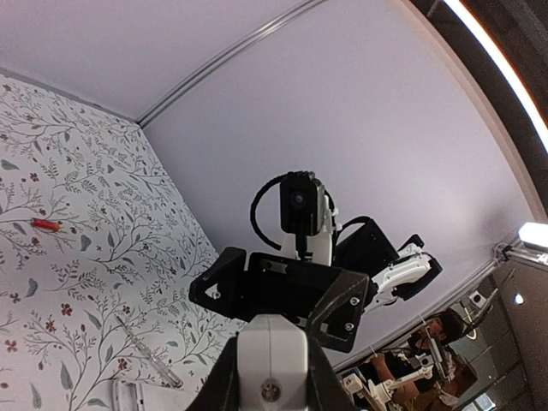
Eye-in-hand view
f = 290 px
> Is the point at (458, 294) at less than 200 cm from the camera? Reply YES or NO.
YES
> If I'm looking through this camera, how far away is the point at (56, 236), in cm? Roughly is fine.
32 cm
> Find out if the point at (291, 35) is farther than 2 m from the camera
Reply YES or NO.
NO
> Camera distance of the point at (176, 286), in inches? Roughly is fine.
21 in
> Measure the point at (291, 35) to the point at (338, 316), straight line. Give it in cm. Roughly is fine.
87 cm
